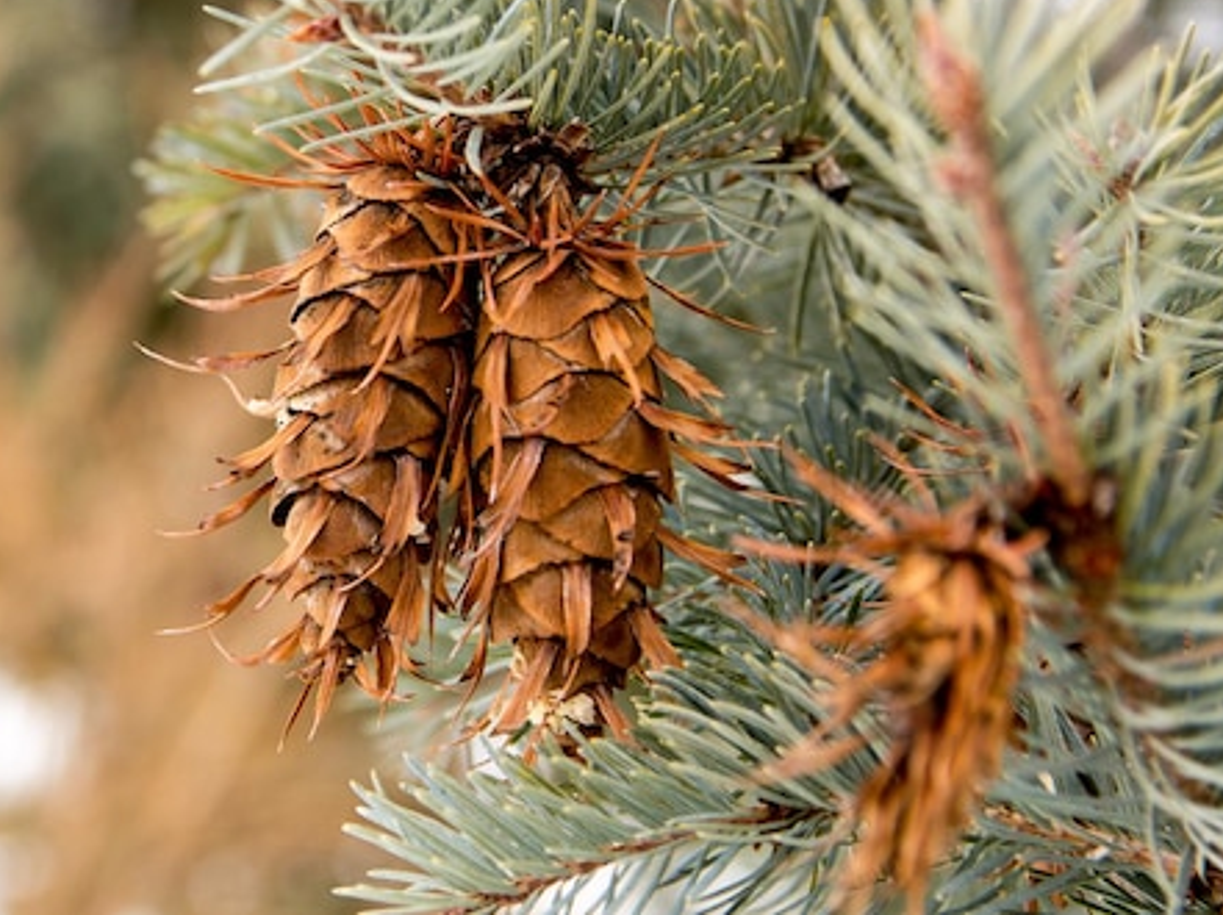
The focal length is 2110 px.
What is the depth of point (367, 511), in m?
0.240
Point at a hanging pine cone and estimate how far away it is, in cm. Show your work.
Position in the image: (359, 420)
Endpoints: (314, 725), (392, 137)
Apparent size = √((392 - 314)² + (725 - 137)²) = 593 px
True size ≈ 6.8 cm
Distance = focal length · true size / apparent size = 2110 · 6.8 / 593 = 24.2 cm
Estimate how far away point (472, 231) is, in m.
0.247
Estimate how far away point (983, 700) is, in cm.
18.7
